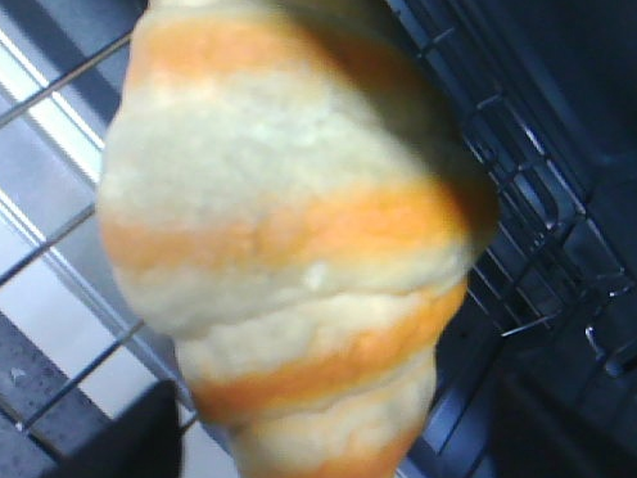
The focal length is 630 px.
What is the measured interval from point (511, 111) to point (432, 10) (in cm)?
5.1

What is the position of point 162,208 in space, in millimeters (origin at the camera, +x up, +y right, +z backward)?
(4, -22, -88)

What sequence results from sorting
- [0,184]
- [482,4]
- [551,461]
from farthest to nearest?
[482,4] > [0,184] > [551,461]

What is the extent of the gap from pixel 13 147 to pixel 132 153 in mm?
98

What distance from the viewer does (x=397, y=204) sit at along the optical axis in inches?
4.66

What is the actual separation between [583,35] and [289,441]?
0.225 metres

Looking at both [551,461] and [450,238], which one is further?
[450,238]

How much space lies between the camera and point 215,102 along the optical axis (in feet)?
0.299

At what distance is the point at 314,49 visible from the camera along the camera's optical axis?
0.113 meters

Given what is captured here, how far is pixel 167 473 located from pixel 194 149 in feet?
0.170

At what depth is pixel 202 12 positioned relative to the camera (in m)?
0.095

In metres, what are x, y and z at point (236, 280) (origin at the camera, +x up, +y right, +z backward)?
(-0.006, -0.011, -0.086)

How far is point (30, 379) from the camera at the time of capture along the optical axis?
0.654 ft

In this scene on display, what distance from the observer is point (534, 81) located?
262 millimetres

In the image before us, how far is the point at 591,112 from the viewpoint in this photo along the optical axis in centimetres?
26.6

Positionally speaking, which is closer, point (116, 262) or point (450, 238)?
point (116, 262)

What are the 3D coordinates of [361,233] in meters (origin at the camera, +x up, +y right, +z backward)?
(0.001, 0.008, -0.114)

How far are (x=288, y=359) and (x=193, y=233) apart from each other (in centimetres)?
2.2

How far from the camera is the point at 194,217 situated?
0.284ft

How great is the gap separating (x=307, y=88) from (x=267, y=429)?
59 mm

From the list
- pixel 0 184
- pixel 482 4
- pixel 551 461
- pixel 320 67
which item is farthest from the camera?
pixel 482 4

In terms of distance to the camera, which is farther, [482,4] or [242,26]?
[482,4]

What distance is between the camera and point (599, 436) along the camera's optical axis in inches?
3.37
